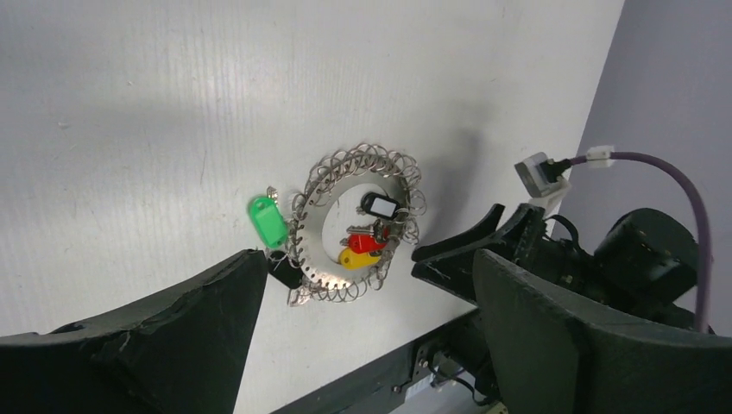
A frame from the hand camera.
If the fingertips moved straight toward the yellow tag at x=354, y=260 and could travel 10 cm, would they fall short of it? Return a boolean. True
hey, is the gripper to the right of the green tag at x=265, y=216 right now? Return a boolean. True
